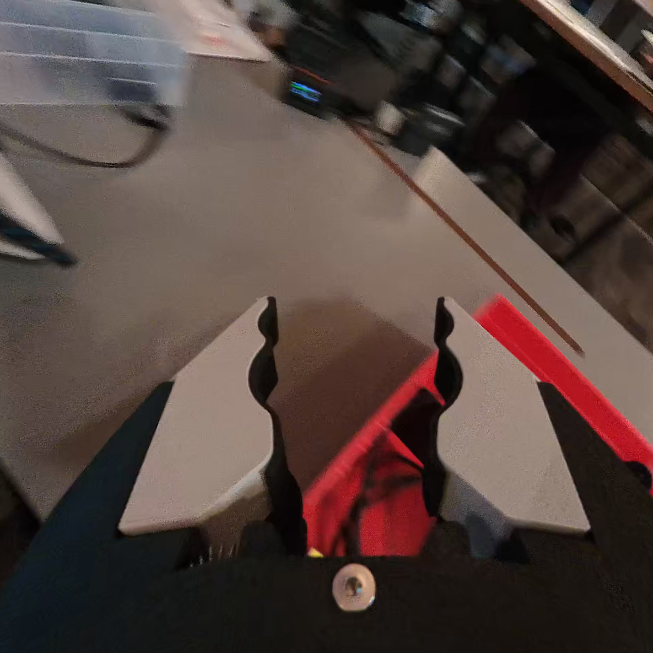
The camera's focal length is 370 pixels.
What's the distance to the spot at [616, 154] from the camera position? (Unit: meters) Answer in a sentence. From the lens, the spot at [616, 154] is about 2.873m away.
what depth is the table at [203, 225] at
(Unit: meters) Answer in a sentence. The distance between the lens and the table at [203, 225] is 0.401m.
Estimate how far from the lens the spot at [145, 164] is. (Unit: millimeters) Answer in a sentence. From the lens, the spot at [145, 164] is about 418mm away.
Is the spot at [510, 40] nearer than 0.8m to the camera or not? nope
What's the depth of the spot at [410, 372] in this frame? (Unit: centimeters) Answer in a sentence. The camera is separated from the spot at [410, 372] by 39.6cm.
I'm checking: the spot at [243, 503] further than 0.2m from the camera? nope
